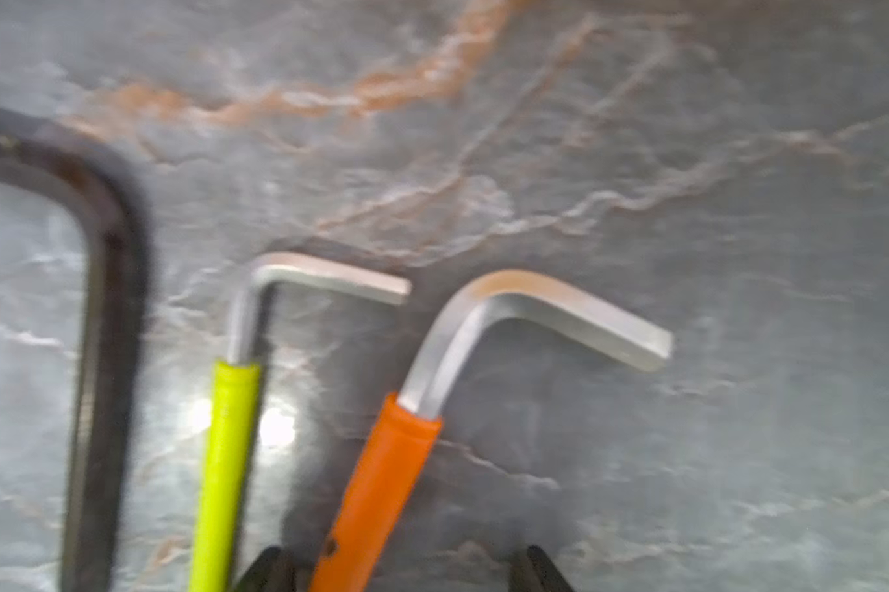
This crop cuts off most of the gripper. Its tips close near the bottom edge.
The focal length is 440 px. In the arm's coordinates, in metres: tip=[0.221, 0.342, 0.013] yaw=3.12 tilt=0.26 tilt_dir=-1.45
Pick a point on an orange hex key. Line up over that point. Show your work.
Orange hex key: pixel (380, 488)
Where the gripper would land: (397, 573)
Gap right in the image ~ -0.004 m
Gap up in the image ~ 0.025 m
Image right, in the arm's axes = (cos(yaw), sin(yaw)) = (cos(3.12), sin(3.12)) = (-1.000, 0.022)
Image up, in the arm's axes = (-sin(yaw), cos(yaw)) = (-0.022, -1.000)
Move = gap right * image right + gap up * image up = -0.004 * (-1.000, 0.022) + 0.025 * (-0.022, -1.000) = (0.003, -0.025) m
New position = tip + move = (0.221, 0.342) + (0.003, -0.025) = (0.224, 0.317) m
Distance to move = sqrt(0.003**2 + (-0.025)**2) = 0.025 m
Lined up before moving (within 0.02 m)? 0.025 >= 0.02, so no
